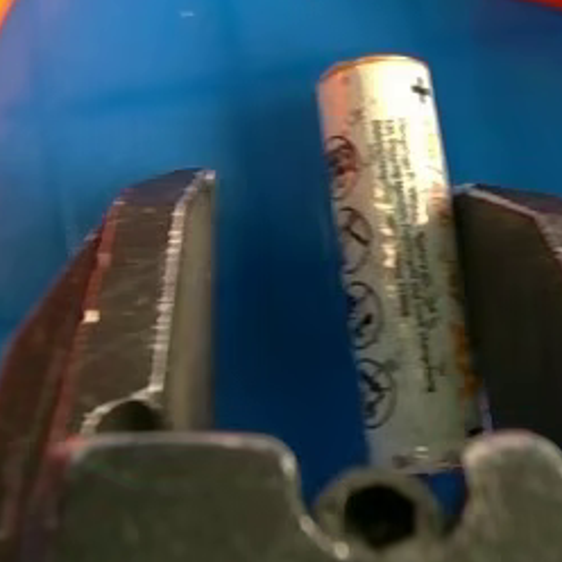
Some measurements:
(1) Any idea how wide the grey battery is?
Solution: around 14 mm
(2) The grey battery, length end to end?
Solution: around 50 mm
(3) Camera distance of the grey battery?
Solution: around 107 mm
